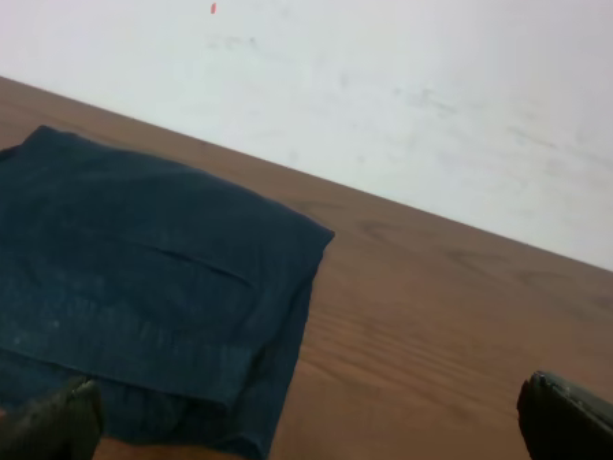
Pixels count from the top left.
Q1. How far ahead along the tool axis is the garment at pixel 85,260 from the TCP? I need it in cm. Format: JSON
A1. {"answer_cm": 17.5}

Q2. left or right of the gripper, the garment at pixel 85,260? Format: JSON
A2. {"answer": "left"}

